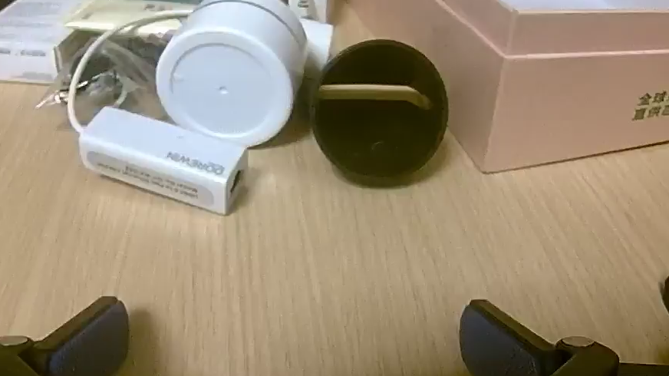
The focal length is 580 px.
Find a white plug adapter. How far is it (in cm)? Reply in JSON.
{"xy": [156, 156], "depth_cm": 19.2}
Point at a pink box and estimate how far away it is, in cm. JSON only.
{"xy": [573, 34], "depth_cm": 18.5}
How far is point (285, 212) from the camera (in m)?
0.193
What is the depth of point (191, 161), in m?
0.190
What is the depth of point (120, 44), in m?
0.247
